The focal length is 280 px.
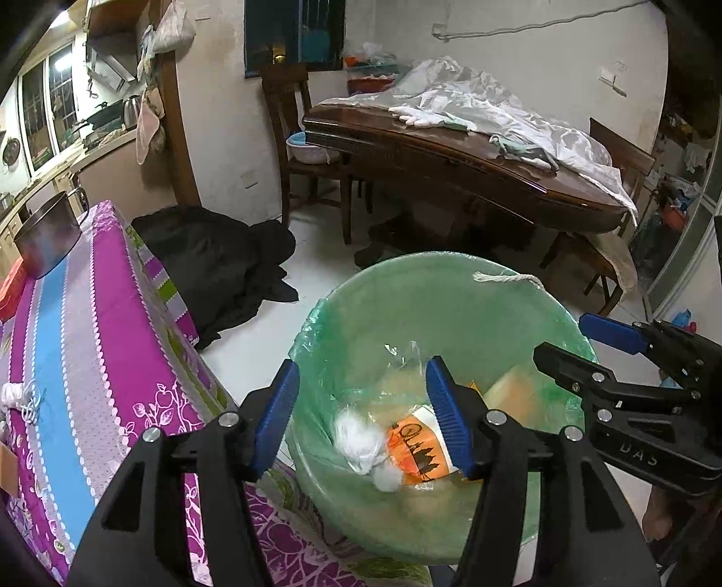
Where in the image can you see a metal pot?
(48, 235)

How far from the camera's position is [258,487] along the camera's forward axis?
11.7 centimetres

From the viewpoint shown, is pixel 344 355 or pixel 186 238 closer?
pixel 344 355

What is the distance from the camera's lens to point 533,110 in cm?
102.5

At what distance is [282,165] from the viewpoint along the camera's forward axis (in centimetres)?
127.4

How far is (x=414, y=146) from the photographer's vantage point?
19.11 inches

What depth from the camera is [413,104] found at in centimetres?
70.8

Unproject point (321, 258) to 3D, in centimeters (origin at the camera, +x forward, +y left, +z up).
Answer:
(139.1, 21.5, 20.6)

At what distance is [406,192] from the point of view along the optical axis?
0.582m

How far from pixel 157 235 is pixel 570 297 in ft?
7.113

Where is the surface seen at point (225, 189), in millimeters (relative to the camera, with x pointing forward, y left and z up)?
(1258, 729, 578)

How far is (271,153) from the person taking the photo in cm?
134.9

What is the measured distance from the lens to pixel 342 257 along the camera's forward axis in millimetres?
1398

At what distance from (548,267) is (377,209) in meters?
1.123

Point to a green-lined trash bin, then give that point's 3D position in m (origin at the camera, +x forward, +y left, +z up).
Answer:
(451,289), at (0.251, -0.083, 0.009)

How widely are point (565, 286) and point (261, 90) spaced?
6.540 ft

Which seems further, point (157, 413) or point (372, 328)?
point (372, 328)

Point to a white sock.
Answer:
(363, 444)

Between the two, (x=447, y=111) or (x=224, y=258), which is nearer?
(x=447, y=111)

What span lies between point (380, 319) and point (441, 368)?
0.151 meters

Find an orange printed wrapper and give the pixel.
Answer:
(418, 454)
